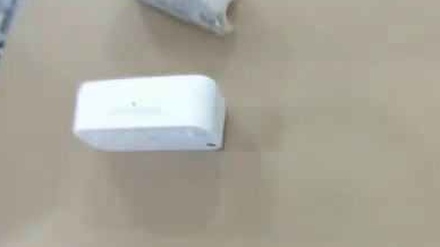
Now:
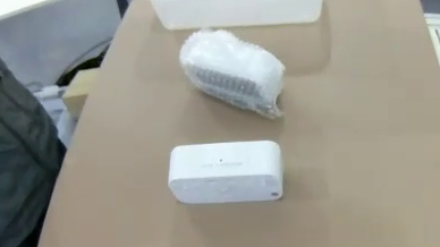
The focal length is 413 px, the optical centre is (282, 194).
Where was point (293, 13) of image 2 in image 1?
out of view
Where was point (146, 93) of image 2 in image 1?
[75, 3]
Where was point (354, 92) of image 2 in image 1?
[335, 1]
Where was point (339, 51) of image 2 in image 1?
out of view
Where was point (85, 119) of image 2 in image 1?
[8, 41]
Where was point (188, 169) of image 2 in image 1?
[95, 116]
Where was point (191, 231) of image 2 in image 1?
[109, 188]
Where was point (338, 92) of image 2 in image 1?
[313, 0]
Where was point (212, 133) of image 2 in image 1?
[144, 54]
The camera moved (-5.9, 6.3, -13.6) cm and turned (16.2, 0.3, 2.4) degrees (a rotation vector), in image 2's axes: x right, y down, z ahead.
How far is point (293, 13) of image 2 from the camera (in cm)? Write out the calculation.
In image 1: out of view, so can't triangulate
Estimated depth ≈ 66.5 cm
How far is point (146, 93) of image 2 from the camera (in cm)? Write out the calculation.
In image 1: (75, 3)
Lens distortion: too large to triangulate
Estimated depth ≈ 63.8 cm
